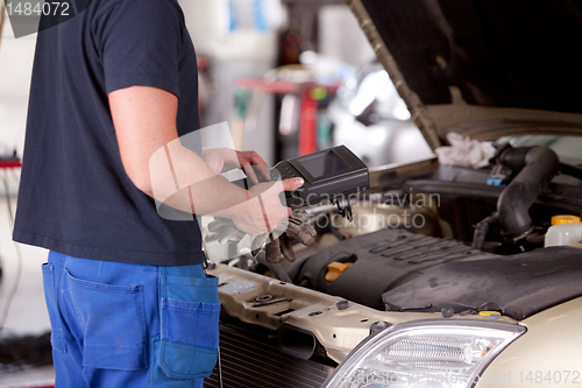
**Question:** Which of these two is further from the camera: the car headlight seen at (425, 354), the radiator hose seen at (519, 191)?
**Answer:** radiator hose

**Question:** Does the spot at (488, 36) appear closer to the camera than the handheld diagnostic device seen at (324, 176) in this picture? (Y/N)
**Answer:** N.

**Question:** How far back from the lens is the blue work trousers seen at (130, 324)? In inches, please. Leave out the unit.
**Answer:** 66.6

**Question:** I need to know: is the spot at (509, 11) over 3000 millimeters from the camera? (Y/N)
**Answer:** N.

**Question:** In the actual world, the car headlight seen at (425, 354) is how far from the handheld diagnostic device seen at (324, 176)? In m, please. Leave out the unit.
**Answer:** 0.458

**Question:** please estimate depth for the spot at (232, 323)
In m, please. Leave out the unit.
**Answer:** 2.069

